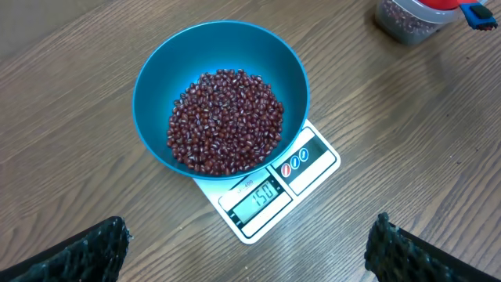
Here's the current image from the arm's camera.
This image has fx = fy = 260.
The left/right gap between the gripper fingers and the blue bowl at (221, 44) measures three centimetres left.
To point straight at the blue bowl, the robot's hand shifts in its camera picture up.
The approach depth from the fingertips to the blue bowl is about twenty-four centimetres.
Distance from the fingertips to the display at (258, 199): twenty centimetres.
